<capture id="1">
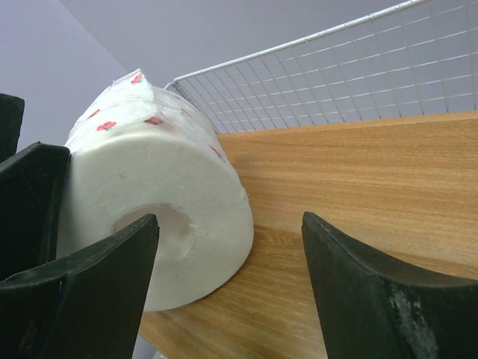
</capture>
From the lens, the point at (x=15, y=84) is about 541 mm away.
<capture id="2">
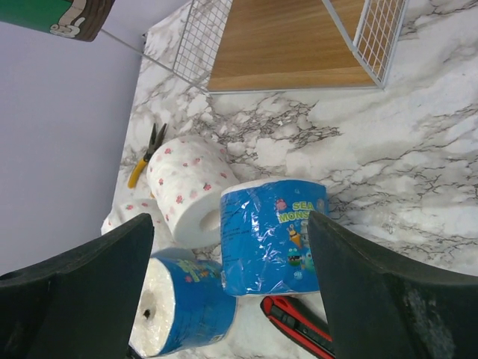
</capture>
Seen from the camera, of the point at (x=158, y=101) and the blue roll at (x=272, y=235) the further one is the point at (x=158, y=101).
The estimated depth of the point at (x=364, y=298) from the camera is 81 mm.
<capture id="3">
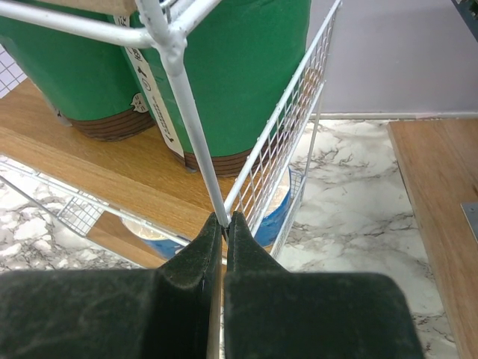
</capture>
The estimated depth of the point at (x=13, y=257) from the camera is 475 mm.
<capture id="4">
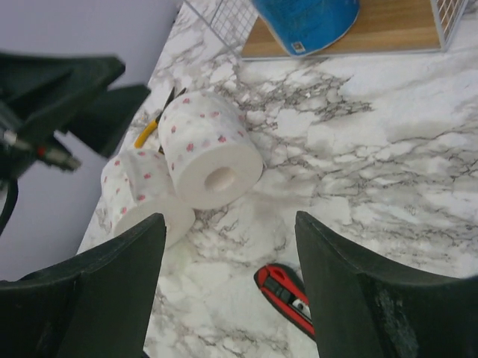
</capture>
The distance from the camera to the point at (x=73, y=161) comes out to 250 mm.
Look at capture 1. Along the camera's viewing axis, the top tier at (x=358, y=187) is 174 mm out.
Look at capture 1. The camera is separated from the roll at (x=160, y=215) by 150 mm.
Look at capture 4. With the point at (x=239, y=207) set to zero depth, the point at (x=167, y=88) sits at 242 mm.
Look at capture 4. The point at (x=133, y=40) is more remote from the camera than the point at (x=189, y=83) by 147 mm.
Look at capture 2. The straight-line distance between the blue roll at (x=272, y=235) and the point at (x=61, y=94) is 647 mm.
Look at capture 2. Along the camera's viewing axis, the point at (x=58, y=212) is 662 mm out.
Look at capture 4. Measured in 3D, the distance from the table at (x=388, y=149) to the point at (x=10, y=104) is 317 mm.
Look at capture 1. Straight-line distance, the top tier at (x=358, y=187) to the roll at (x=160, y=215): 115 mm.
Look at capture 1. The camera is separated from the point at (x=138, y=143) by 126 mm.
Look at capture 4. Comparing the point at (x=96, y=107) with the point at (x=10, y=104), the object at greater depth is the point at (x=96, y=107).
